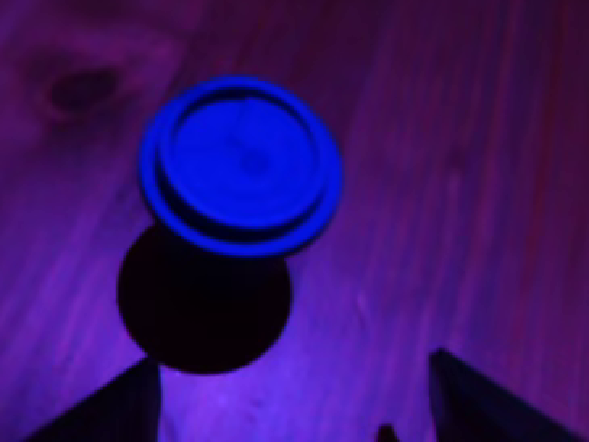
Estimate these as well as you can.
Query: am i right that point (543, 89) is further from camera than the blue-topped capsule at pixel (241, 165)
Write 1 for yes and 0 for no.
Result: 1
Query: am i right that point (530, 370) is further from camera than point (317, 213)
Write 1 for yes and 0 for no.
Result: 1
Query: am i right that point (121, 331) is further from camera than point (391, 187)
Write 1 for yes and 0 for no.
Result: 0
